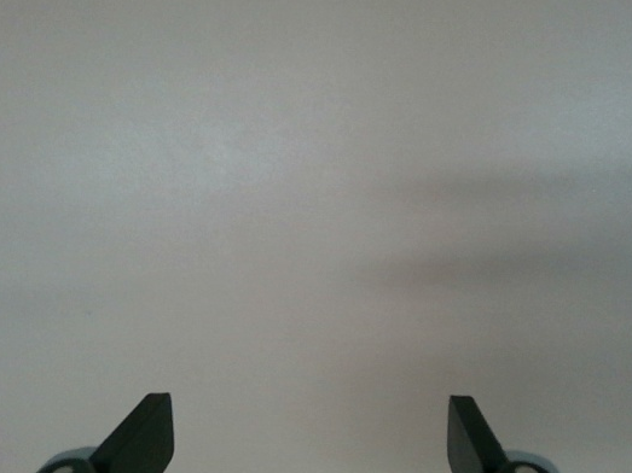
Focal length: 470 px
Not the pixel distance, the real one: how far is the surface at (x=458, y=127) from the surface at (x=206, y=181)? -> 292 mm
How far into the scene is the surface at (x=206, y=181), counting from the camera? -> 550 mm
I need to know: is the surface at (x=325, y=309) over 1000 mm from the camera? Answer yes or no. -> No
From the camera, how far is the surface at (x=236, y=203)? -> 550 mm
